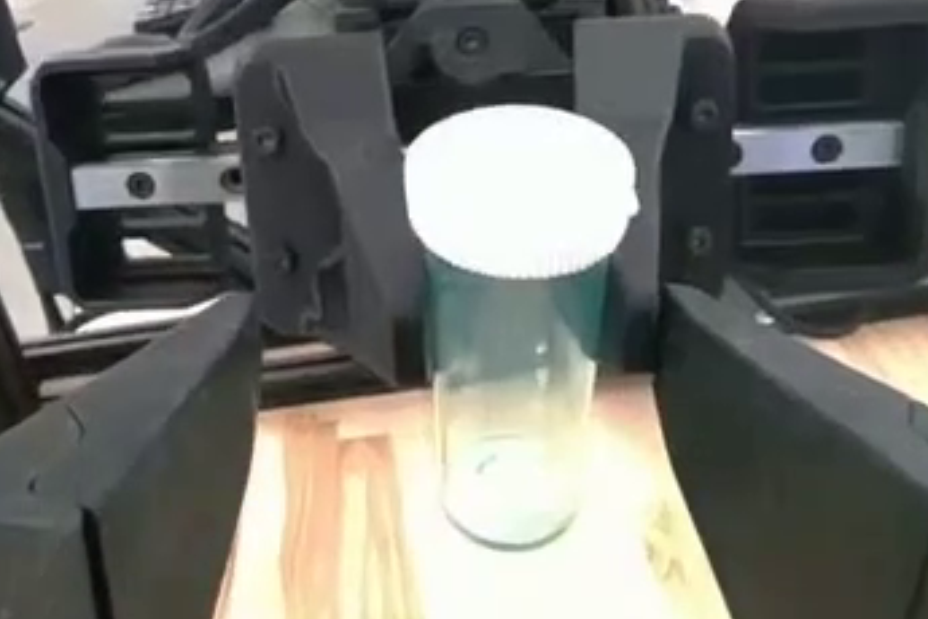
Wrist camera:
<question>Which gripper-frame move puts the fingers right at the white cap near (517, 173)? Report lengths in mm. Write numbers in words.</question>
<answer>Right by five millimetres, then up by twenty-two millimetres, then back by three millimetres</answer>
